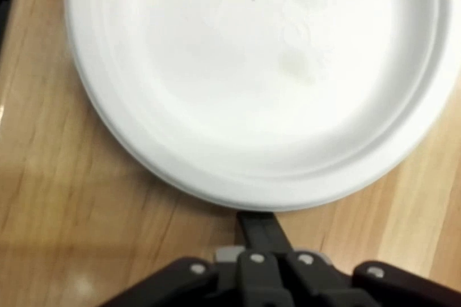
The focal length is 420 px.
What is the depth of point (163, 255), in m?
0.18
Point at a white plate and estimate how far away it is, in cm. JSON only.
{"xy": [273, 92], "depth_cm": 17.2}
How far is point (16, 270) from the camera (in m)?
0.17
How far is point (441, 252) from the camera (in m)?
0.19
